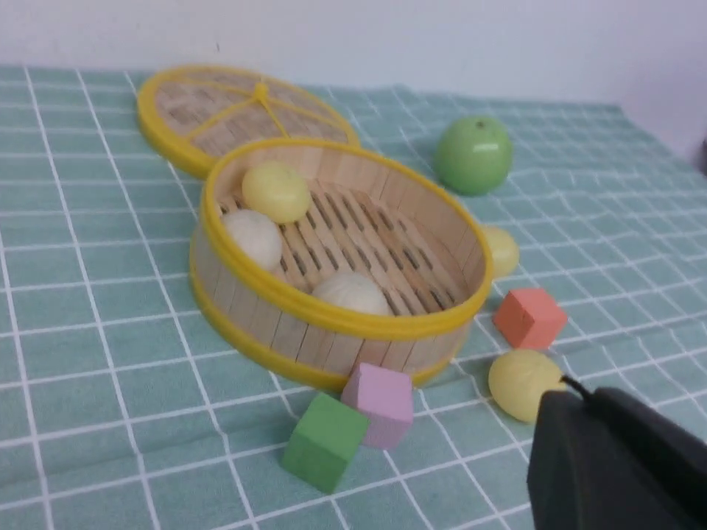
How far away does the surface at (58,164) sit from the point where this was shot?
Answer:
0.530 m
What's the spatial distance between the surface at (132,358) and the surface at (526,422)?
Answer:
0.266 m
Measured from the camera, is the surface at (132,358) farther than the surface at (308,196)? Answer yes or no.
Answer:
no
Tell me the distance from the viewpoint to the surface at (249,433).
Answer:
0.385 m
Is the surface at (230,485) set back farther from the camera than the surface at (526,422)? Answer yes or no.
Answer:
no
